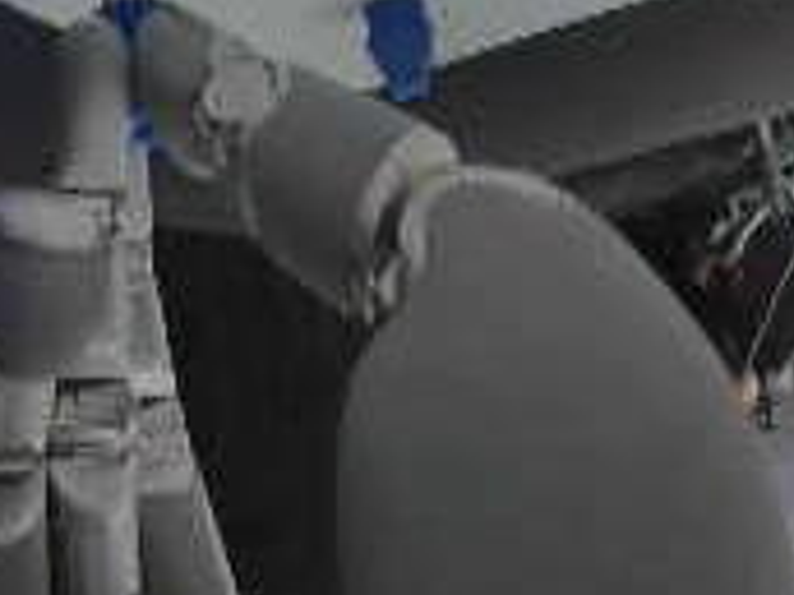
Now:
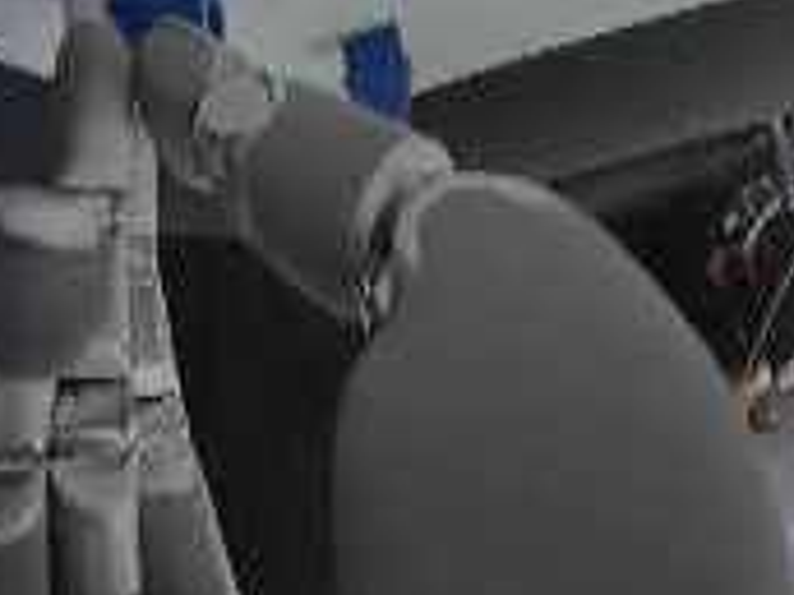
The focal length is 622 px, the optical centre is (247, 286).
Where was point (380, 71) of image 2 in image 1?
[403, 36]
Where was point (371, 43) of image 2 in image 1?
[393, 6]
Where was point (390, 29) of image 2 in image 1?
out of view
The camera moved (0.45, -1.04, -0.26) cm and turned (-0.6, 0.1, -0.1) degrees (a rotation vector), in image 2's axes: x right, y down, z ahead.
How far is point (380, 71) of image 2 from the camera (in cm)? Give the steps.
Same point in image 1: (403, 36)
Lens distortion: too large to triangulate
Depth ≈ 18.8 cm
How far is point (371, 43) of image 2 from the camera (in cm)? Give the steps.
Same point in image 1: (393, 6)
Lens distortion: too large to triangulate
Depth ≈ 18.9 cm
